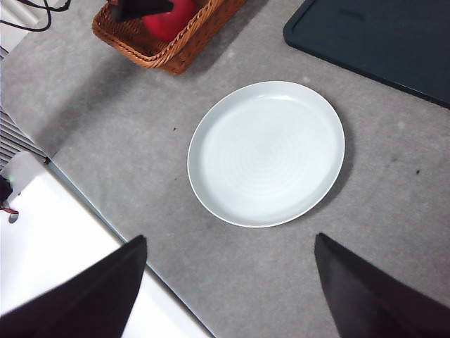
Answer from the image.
Could you check whether the gripper is right or left of the red tomato located at (163, 26) in this image?
right
To get to the white plate located at (266, 153) in this view, which way must the red tomato located at (163, 26) slide, left or right?
right
which way does the red tomato located at (163, 26) move in the image to get to the white plate located at (266, 153), up or down?
down
Does moving the gripper forward 0.7 m result in the fingertips passing the red tomato located at (163, 26)?
yes
